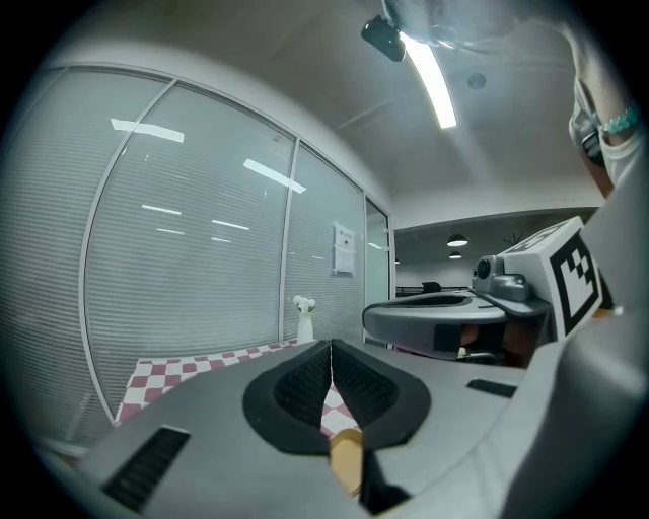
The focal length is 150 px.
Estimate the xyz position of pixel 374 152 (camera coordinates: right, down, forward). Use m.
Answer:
(0.829, -1.846, 2.213)

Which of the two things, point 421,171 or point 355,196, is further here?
point 421,171

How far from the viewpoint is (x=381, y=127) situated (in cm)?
169.8

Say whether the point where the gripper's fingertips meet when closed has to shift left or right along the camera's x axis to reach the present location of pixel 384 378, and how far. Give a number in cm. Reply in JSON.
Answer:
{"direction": "right", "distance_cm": 1.9}

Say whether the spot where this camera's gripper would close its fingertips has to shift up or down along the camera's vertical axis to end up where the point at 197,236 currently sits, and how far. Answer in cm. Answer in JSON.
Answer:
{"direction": "up", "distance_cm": 17.5}

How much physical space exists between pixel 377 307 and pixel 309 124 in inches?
73.16

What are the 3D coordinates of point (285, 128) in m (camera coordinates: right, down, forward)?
(-0.337, -1.114, 1.020)

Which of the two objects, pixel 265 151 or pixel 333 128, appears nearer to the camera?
pixel 265 151

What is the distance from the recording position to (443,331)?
0.078 m

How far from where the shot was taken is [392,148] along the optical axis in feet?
6.824

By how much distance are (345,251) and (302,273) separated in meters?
0.565

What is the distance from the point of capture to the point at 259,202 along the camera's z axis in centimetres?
89.1

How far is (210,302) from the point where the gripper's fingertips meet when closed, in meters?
0.821

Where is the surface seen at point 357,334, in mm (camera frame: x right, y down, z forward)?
(351, 812, 1583)

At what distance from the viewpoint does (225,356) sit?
0.609 meters

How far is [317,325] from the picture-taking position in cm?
117.1

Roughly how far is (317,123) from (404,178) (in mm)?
1993

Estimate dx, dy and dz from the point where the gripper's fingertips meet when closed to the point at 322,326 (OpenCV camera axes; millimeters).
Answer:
(-31, 496, 1101)

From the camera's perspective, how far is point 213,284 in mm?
676

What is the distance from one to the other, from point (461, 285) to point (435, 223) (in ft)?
12.540

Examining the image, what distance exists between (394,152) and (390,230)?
4.507ft

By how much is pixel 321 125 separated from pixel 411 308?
2046mm

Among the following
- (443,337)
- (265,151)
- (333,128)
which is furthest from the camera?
(333,128)

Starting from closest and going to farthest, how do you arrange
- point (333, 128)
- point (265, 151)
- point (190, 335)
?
point (190, 335), point (265, 151), point (333, 128)

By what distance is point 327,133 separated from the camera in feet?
4.768

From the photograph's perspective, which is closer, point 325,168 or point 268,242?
point 268,242

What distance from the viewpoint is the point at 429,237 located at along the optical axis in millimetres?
4379
